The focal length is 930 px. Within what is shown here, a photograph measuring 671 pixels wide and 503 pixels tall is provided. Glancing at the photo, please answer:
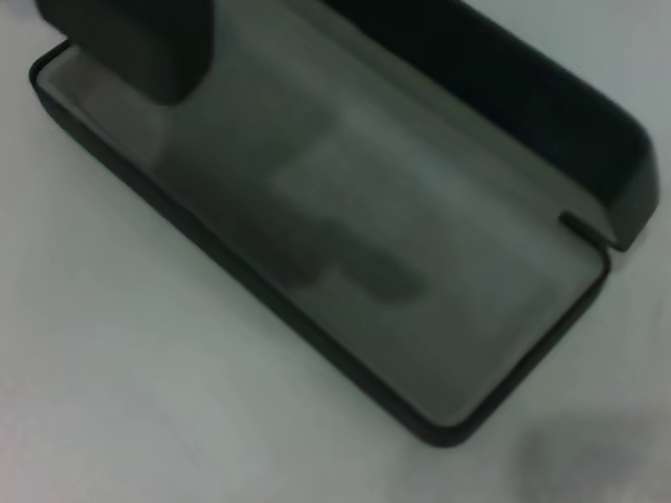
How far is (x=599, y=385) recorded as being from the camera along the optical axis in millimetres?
230

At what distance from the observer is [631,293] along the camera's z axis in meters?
0.242

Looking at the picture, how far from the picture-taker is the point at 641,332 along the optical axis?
9.30 inches

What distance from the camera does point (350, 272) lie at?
0.803 feet

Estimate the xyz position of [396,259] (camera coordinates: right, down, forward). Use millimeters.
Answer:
(16, 2, 246)

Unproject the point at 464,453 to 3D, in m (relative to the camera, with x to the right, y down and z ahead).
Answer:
(0.031, 0.049, 0.222)

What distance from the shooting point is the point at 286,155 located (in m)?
0.263

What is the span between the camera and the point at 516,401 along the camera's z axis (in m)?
0.228

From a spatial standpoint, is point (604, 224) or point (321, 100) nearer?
point (604, 224)

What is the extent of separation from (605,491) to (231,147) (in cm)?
13.5

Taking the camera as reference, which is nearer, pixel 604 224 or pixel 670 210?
pixel 604 224

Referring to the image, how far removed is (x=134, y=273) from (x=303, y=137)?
0.201ft

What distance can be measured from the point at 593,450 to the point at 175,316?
0.360 ft

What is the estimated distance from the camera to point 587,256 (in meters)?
0.243

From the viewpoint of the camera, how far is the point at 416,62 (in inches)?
7.39

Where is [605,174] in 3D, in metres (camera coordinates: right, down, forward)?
(0.051, -0.015, 0.174)

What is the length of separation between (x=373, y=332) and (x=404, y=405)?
21mm

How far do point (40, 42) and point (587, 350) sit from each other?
0.184m

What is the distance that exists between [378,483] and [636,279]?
0.287ft

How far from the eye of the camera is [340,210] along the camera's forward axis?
0.254m
